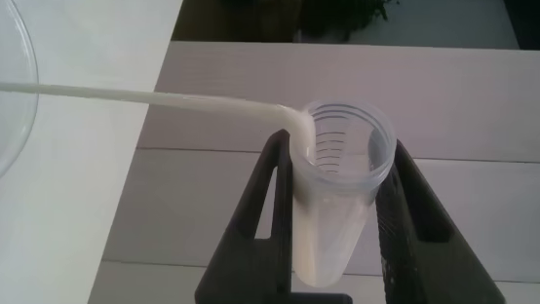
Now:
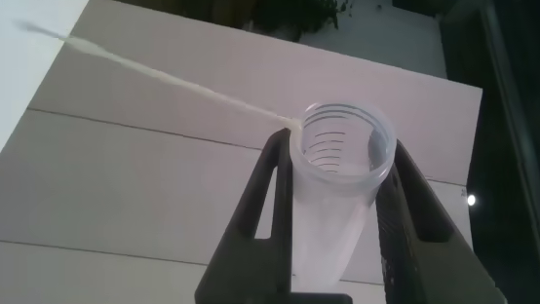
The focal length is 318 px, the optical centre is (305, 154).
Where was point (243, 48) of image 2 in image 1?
[296, 60]
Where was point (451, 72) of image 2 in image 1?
[523, 41]
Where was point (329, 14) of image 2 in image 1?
[376, 6]
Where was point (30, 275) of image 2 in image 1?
[145, 291]
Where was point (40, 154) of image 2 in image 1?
[138, 185]
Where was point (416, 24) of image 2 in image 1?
out of view
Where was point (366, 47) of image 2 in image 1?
[421, 31]
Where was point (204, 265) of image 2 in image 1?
hidden
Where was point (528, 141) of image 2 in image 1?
out of view
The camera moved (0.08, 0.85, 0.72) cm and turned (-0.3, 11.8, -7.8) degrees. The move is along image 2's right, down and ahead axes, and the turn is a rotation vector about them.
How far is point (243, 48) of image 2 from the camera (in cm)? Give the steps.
Same point in image 1: (296, 60)
Lens distortion: small
Without the rotation = (296, 60) rotated by (0.3, -11.8, 7.8) degrees = (243, 51)
Shift in y = 51 − 48 = 3 px, too small to triangulate
Depth ≈ 111.4 cm
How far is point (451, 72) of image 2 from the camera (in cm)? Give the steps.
Same point in image 1: (523, 41)
Lens distortion: small
Without the rotation = (523, 41) rotated by (0.3, -11.8, 7.8) degrees = (449, 75)
Shift in y = 75 − 72 = 3 px, too small to triangulate
Depth ≈ 424.0 cm
